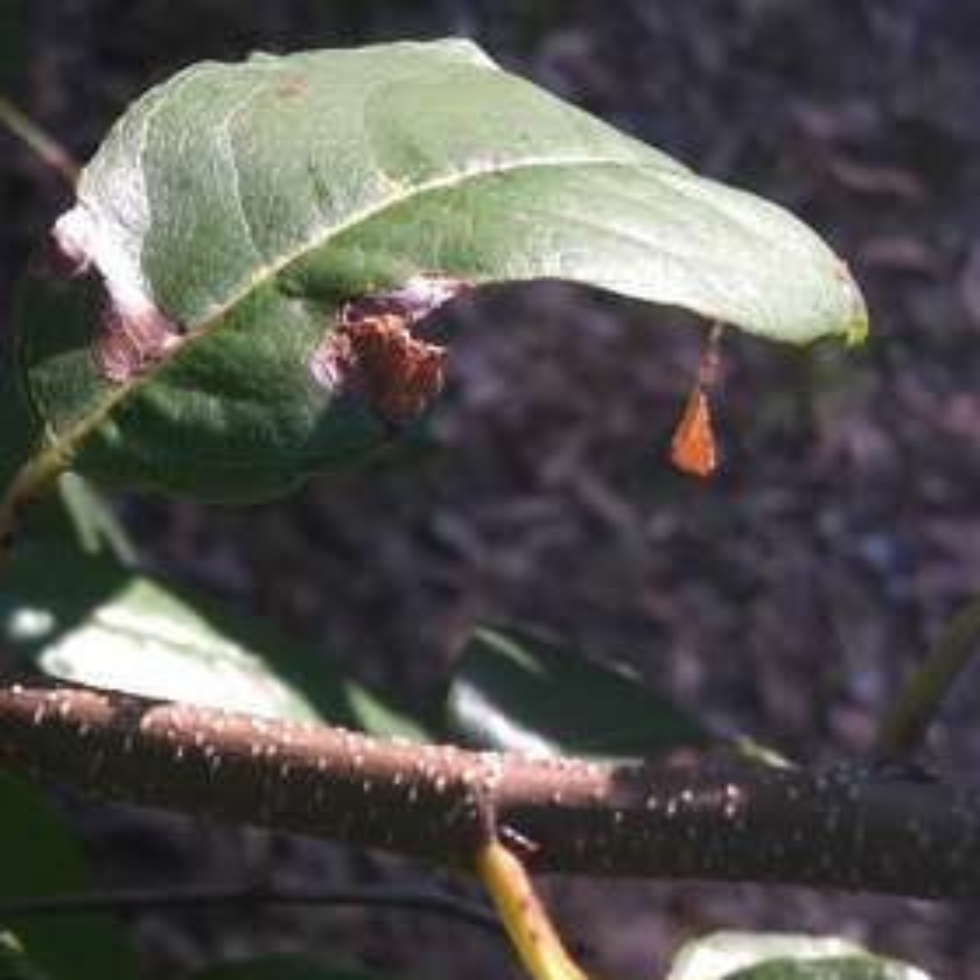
Please check if the curled leaf at x=351, y=229's width goes beyond 4.9 cm.
No.
Please check if the dried brown object on leaf at x=386, y=351's width goes beyond 2 cm.
No.
